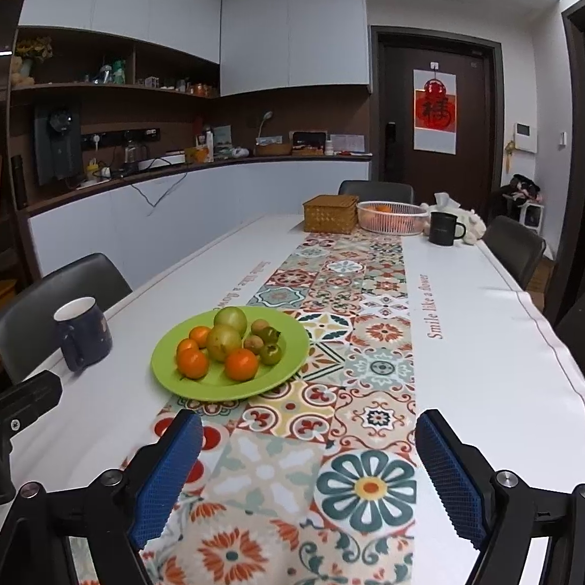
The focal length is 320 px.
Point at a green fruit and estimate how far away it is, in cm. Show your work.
Location: (230, 316)
Opposite edges: (218, 311), (247, 327)
Size in pixels = √((247 - 218)² + (327 - 311)²) = 33 px
Physical size ≈ 4.7 cm
Depth = focal length · physical size / size in pixels = 320 · 4.7 / 33 = 45.6 cm
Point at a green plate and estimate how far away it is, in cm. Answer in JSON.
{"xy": [213, 388], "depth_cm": 35.8}
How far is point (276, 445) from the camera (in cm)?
30.6
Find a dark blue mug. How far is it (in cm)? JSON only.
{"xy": [84, 334], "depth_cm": 39.0}
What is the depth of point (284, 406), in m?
0.35
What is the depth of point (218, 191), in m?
1.79
